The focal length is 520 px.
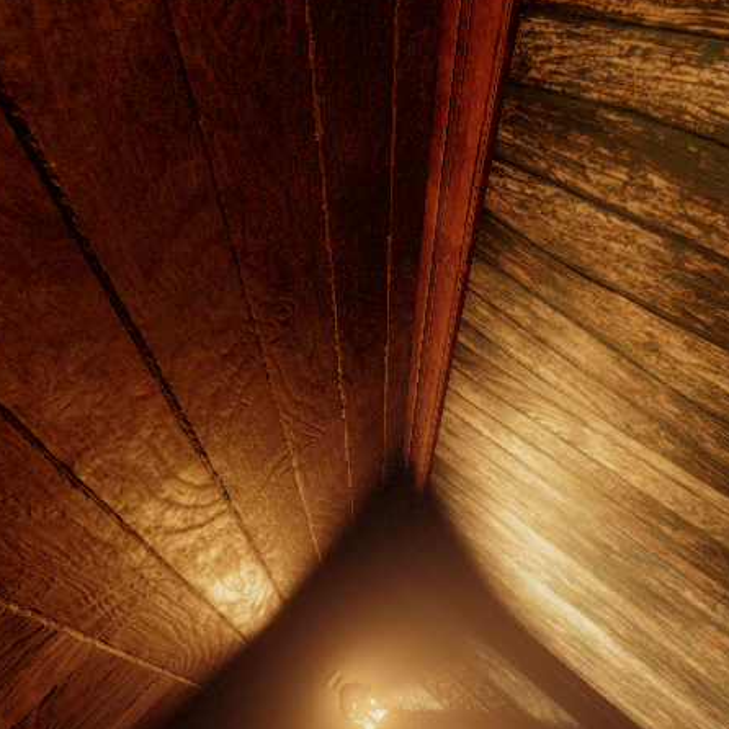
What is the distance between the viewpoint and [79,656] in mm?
1921

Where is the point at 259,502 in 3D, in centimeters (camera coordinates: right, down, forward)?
(-46, 61, 234)

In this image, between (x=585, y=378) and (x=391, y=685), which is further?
(x=391, y=685)

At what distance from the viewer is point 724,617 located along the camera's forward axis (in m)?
2.40

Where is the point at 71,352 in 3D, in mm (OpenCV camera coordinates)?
(-648, -27, 1210)

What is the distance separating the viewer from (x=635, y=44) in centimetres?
129

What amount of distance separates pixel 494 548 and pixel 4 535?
318 cm

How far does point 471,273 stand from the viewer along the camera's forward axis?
2.20 m

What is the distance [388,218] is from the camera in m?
1.88

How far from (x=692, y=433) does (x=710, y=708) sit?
2.31m

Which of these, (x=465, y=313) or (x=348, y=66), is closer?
(x=348, y=66)

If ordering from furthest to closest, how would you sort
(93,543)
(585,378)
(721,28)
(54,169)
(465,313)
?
(465,313) > (585,378) > (93,543) > (721,28) > (54,169)

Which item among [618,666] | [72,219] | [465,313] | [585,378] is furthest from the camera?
[618,666]

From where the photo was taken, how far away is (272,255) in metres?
1.53

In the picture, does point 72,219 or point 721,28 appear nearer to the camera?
point 72,219

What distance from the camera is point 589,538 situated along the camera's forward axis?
9.22 ft

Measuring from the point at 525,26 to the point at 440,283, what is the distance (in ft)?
3.40

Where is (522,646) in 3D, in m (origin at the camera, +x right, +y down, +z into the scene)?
(1.34, 2.38, 4.31)

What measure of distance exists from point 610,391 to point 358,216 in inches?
47.8

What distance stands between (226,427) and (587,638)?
3.23m

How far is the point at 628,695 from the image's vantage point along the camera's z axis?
372cm

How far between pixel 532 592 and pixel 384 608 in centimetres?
136

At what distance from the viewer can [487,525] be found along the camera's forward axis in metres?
3.61
